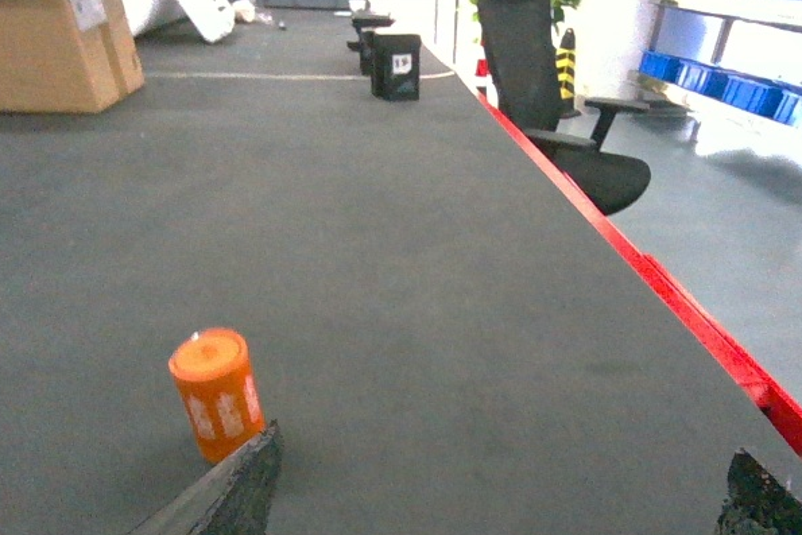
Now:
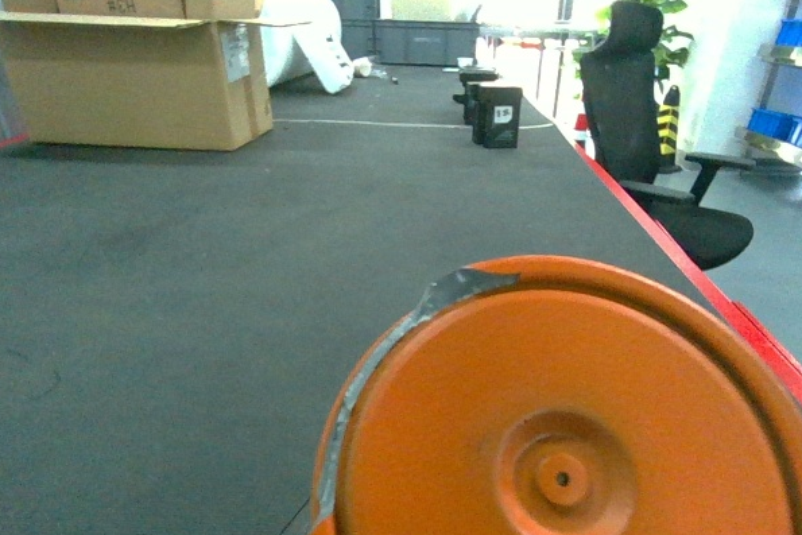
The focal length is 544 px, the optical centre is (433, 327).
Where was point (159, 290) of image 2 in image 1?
[18, 289]
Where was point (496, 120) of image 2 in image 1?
[395, 70]
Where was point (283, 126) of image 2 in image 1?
[158, 81]
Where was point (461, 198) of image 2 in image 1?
[364, 158]
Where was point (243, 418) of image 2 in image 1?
[134, 438]
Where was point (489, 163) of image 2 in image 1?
[392, 118]
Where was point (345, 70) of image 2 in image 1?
[225, 15]
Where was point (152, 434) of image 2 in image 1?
[21, 472]
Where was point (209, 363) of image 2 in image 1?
[88, 374]
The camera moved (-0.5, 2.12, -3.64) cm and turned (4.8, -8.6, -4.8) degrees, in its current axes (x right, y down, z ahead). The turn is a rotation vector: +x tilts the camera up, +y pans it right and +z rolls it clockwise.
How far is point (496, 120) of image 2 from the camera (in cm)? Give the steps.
Same point in image 1: (395, 70)
Lens distortion: small
Corrected for the turn = (395, 70) rotated by (-4.8, 8.6, 4.8) degrees = (496, 124)
Shift in y = 124 - 120 = 4 px, too small to triangulate
Depth by eye: about 120.7 cm
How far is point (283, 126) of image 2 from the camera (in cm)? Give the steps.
Same point in image 1: (158, 81)
Lens distortion: small
Corrected for the turn = (158, 81) rotated by (-4.8, 8.6, 4.8) degrees = (278, 129)
Shift in x = 278 - 283 = -5 px, too small to triangulate
Depth by eye: about 140.3 cm
